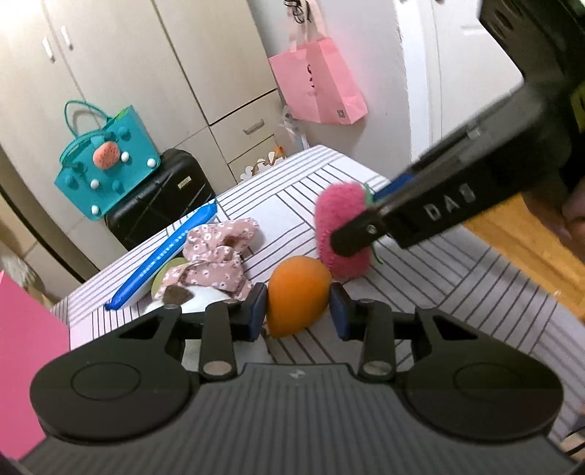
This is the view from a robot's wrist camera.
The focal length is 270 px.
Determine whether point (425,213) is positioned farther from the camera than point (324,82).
no
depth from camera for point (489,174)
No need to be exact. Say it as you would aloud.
seven centimetres
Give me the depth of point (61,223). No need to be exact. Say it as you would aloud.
seventy-one centimetres
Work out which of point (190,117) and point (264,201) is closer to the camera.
point (264,201)
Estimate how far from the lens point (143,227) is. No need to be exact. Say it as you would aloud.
seventy-three centimetres
